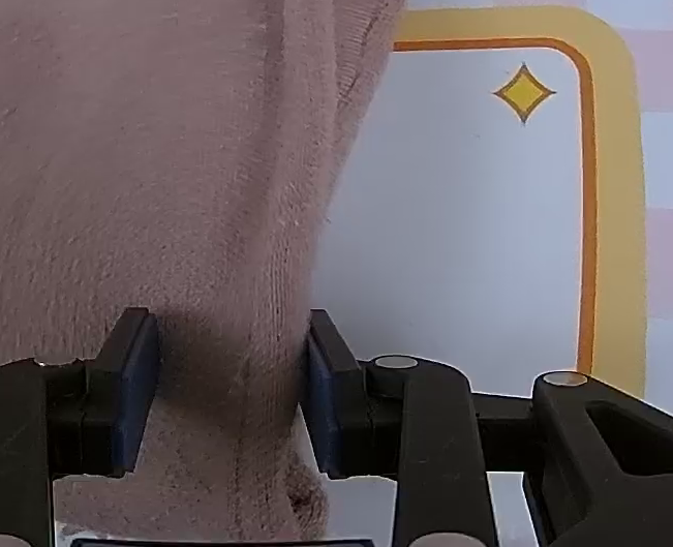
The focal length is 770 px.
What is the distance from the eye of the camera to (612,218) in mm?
170

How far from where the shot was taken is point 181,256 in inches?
5.78

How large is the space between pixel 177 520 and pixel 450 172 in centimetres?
10.3

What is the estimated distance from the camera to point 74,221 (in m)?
0.155

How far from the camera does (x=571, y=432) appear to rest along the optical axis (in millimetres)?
82

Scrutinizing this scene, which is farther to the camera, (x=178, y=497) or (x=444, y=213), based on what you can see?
(x=444, y=213)

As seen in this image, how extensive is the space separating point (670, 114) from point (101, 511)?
0.155m

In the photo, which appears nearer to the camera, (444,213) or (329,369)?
(329,369)

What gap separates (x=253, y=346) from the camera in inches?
5.37

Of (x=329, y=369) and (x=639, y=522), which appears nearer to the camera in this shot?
(x=639, y=522)

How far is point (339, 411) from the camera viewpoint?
3.87 inches

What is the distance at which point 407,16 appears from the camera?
0.683 feet

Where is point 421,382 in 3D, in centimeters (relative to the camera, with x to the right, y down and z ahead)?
(1.1, 1.4, 9.6)

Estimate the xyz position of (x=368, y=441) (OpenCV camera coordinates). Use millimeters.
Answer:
(4, 21, 96)

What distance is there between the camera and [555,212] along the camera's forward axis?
6.84 inches

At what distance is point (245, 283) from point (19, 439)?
71 mm

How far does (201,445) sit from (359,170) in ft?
0.282
